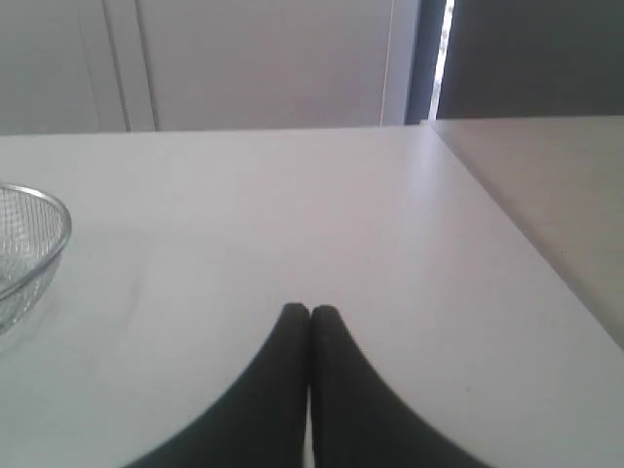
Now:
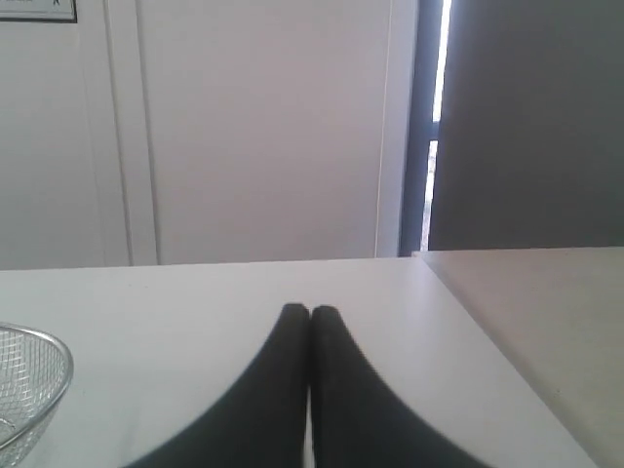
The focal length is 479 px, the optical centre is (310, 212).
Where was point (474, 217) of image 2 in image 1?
[489, 85]
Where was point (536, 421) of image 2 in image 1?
[538, 280]
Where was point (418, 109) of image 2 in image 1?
out of view
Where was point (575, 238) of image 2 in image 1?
[594, 107]
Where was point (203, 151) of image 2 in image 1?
[196, 6]
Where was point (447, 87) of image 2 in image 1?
out of view
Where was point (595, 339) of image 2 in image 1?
[605, 205]
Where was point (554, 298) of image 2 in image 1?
[566, 166]
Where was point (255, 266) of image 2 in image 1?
[257, 134]
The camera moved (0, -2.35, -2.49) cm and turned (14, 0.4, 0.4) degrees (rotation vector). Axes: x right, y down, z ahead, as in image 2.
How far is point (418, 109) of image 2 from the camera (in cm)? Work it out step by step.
Match in image 1: out of view, so can't triangulate
Estimated depth ≈ 90.0 cm
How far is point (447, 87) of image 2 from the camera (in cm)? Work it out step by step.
Match in image 1: out of view, so can't triangulate
Estimated depth ≈ 89.4 cm
